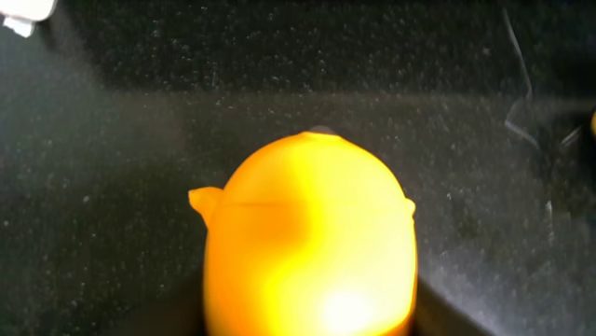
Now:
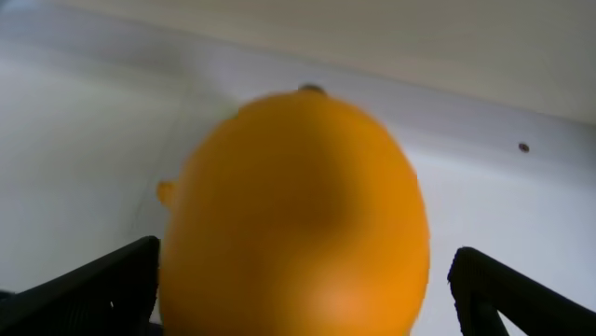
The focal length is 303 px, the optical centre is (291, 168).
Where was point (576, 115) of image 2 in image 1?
out of view
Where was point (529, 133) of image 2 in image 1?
out of view
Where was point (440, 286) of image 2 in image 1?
out of view
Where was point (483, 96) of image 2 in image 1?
out of view
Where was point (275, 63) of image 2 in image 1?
out of view
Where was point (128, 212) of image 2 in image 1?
out of view
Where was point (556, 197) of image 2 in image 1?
out of view
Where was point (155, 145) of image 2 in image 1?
out of view
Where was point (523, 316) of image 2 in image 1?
on the gripper
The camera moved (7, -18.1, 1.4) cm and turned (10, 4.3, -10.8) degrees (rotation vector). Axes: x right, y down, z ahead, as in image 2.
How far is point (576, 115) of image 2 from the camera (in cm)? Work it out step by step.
Same point in image 1: out of view, so can't triangulate
Depth ≈ 23.9 cm
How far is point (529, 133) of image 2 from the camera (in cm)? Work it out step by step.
Same point in image 1: out of view, so can't triangulate
Depth ≈ 23.4 cm
